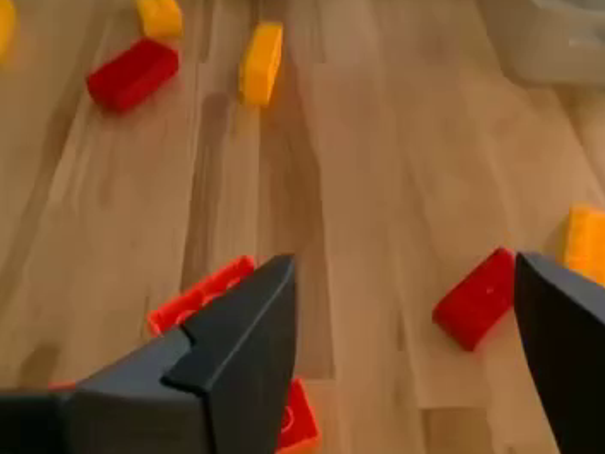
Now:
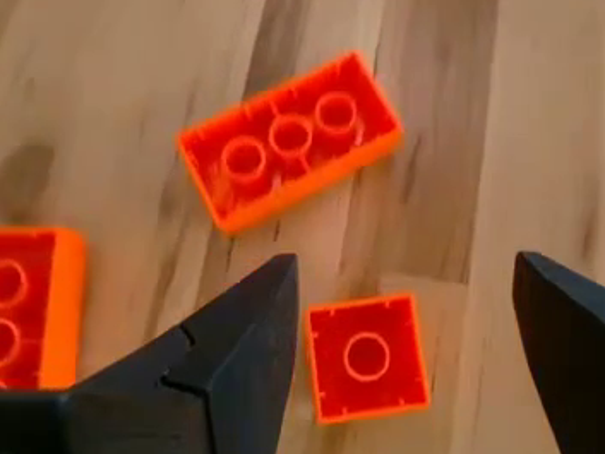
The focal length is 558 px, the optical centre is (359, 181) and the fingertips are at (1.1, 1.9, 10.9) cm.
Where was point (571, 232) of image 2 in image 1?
[389, 334]
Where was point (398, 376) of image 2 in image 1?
[300, 426]
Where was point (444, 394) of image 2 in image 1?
[331, 446]
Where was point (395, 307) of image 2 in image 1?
[293, 386]
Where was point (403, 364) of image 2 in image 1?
[302, 418]
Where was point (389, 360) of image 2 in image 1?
[293, 418]
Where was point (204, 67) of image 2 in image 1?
[152, 280]
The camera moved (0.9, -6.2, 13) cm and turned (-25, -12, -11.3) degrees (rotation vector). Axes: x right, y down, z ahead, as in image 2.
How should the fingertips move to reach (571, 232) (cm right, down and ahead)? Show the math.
In image 1: (389, 334)
Lens distortion: small
Corrected for the turn = (389, 334) rotated by (25, 12, 11.3) degrees = (501, 102)
Disparity in y = 102 - 232 = -130 px
Pixels from centre = 102 - 181 = -79 px
Depth = (focal length * move down - pixels from centre * move ahead) / disparity = (558 * (-6.2) - (-79) * 13) / (-130) = (-3459.6 - (-1027)) / (-130) = -2432.6 / (-130) = 18.7 cm
Right of the camera = (x - centre x) * depth / focal length = (571 - 359) * 18.7 / 558 = 7.1 cm
Down from the camera = (y - centre y) * depth / focal length = (232 - 181) * 18.7 / 558 = 1.7 cm
Offset = (right, down, depth) - fingertips = (7.1, 1.7, 18.7) - (1.1, 1.9, 10.9) = (6.0, -0.2, 7.8) cm
Would closing now pinch that exact spot? no
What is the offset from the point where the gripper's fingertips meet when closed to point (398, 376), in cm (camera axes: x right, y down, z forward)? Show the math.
In image 1: (300, 426)
Lens distortion: small
Corrected for the turn = (300, 426) rotated by (25, 12, 11.3) degrees = (399, 165)
Disparity in y = 165 - 376 = -211 px
Pixels from centre = 165 - 181 = -16 px
Depth = (focal length * move down - pixels from centre * move ahead) / disparity = (558 * (-6.2) - (-16) * 13) / (-211) = (-3459.6 - (-208)) / (-211) = -3251.6 / (-211) = 15.4 cm
Right of the camera = (x - centre x) * depth / focal length = (398 - 359) * 15.4 / 558 = 1.1 cm
Down from the camera = (y - centre y) * depth / focal length = (376 - 181) * 15.4 / 558 = 5.4 cm
Offset = (right, down, depth) - fingertips = (1.1, 5.4, 15.4) - (1.1, 1.9, 10.9) = (0.0, 3.5, 4.5) cm
Would closing now pinch that exact spot? no
